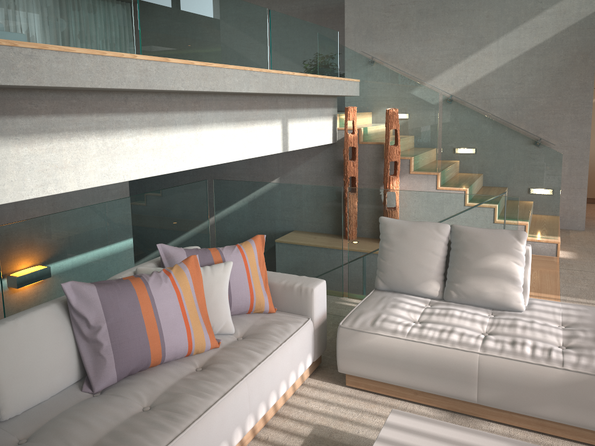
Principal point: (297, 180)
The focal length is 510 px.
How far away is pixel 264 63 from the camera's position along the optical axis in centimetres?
462

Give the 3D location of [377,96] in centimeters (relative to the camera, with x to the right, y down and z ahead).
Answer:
(98, -103, 628)

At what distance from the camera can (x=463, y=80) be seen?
7.07 metres

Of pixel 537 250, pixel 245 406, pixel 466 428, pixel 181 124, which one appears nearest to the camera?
pixel 466 428

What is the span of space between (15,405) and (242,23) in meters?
3.18

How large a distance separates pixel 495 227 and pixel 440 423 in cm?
190

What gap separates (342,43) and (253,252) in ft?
26.7

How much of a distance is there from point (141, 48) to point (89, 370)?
75.9 inches

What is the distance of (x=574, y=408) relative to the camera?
2.45 metres

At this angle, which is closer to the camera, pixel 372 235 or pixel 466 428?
pixel 466 428

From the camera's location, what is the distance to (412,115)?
241 inches

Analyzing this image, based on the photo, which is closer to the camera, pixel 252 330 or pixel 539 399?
pixel 539 399

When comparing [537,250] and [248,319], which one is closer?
[248,319]

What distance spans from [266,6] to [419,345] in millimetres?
9733

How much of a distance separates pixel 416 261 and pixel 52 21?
2.57 meters

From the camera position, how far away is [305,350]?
2989 millimetres

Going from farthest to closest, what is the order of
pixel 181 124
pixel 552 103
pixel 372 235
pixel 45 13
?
pixel 552 103 > pixel 372 235 > pixel 181 124 > pixel 45 13

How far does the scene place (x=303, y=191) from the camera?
4.52 metres

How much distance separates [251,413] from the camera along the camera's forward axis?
8.10ft

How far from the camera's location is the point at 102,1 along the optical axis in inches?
116

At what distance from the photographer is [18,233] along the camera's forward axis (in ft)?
10.5

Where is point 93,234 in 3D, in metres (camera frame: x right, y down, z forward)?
(-1.48, 0.40, 3.73)

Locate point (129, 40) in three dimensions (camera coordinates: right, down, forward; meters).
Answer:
(-1.03, -0.86, 3.16)
